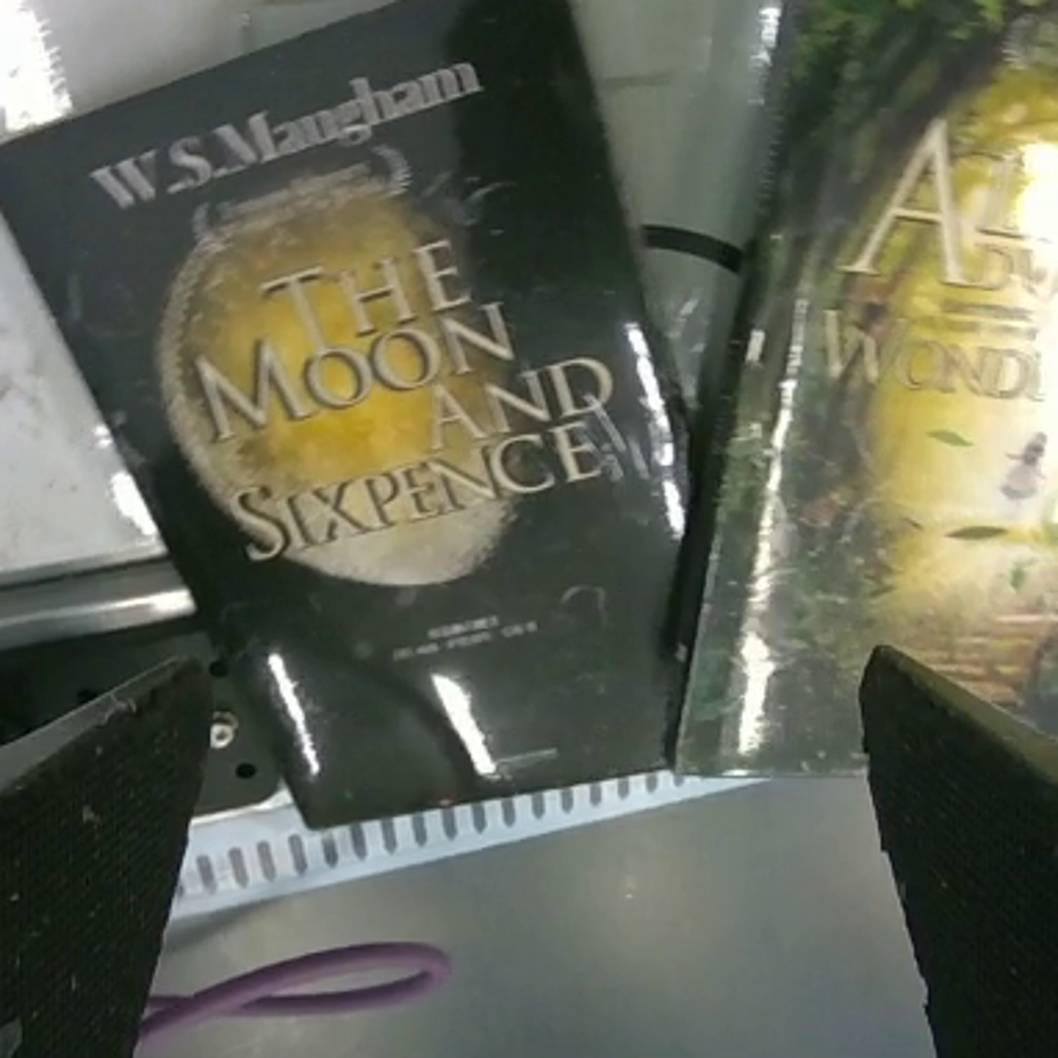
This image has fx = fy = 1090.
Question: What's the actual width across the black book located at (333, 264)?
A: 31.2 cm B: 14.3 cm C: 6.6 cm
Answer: B

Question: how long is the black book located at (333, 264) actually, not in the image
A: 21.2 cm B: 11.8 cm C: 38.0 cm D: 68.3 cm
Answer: A

